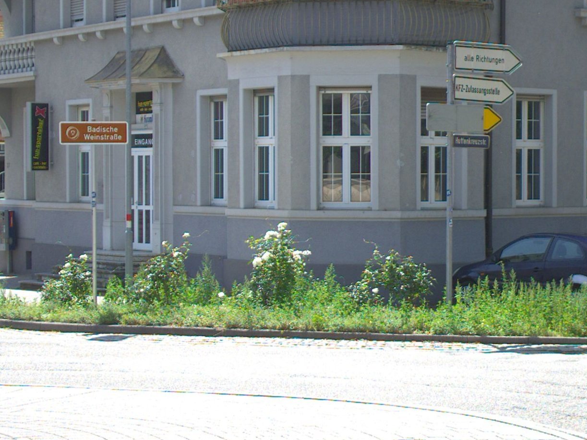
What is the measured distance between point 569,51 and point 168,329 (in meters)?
13.7

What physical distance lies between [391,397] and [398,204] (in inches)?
587

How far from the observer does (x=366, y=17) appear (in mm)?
29403

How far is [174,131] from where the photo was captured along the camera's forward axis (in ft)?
112

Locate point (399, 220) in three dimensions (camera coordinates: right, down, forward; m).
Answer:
(1.89, 0.00, 29.39)

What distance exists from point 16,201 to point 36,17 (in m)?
4.83

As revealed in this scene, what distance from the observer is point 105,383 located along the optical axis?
15.9 m

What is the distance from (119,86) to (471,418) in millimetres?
23463

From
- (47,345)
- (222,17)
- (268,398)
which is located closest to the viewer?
(268,398)

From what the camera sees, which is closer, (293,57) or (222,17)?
(293,57)

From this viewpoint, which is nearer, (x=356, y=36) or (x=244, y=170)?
(x=356, y=36)

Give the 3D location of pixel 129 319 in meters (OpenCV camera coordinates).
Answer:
(-2.24, 1.35, 22.51)

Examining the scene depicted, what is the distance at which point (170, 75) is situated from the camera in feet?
111

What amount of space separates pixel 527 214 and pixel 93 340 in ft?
42.6

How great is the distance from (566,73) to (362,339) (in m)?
13.1

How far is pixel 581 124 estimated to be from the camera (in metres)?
32.8

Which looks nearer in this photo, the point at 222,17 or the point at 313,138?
the point at 313,138

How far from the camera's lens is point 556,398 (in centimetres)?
1457

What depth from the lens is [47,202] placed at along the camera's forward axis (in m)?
42.0

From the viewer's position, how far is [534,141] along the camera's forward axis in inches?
1277

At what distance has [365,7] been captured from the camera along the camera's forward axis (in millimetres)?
29399

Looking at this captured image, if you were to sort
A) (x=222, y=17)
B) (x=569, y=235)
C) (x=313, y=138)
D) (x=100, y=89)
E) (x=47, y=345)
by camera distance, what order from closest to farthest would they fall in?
(x=47, y=345) < (x=569, y=235) < (x=313, y=138) < (x=222, y=17) < (x=100, y=89)

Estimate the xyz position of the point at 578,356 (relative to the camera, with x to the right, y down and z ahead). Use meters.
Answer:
(3.45, 1.64, 19.82)
